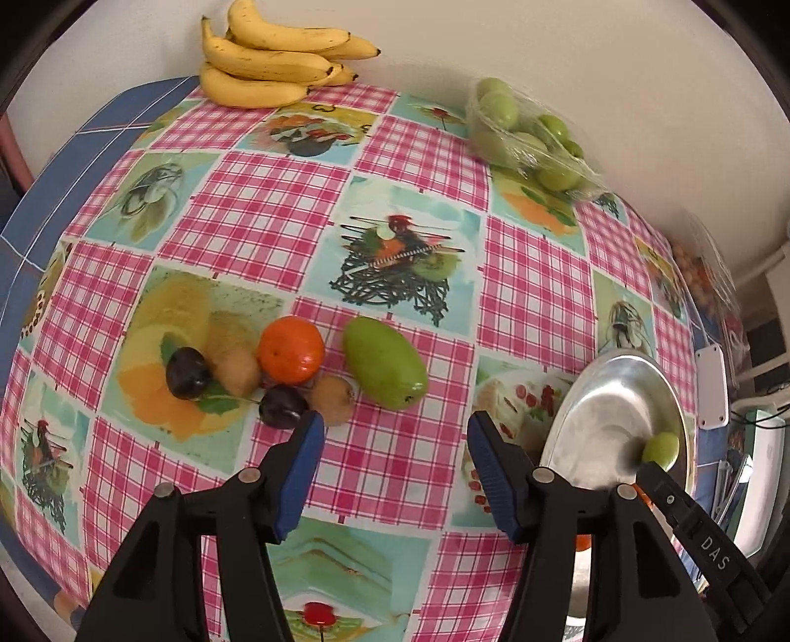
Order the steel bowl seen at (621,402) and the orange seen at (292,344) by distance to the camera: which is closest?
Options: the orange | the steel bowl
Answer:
the orange
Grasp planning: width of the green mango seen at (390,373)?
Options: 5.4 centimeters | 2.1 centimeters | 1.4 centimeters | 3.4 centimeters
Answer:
3.4 centimeters
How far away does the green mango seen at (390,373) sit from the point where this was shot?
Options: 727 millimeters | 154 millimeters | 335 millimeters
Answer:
154 millimeters
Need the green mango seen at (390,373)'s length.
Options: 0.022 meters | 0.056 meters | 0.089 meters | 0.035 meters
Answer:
0.056 meters
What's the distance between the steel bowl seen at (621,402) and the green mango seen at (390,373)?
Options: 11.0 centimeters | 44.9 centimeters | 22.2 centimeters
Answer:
22.2 centimeters
